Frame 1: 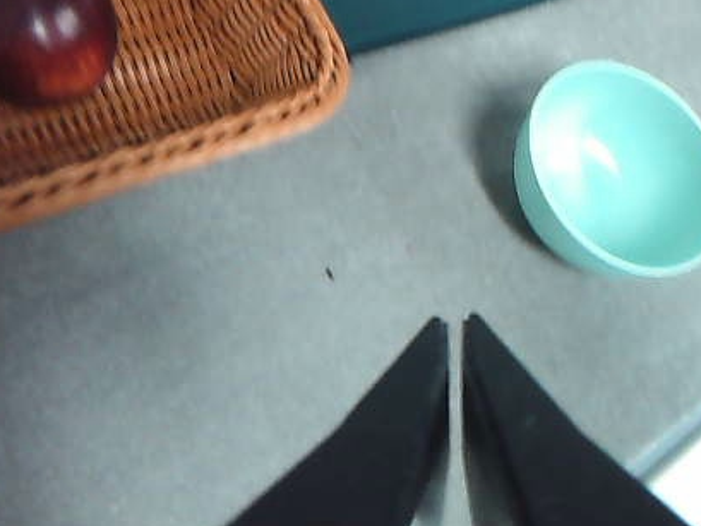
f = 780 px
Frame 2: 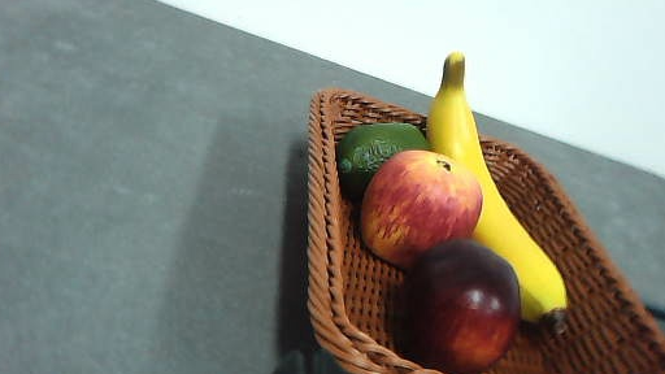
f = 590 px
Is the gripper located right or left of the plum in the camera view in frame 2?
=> left
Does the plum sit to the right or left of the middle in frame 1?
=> left
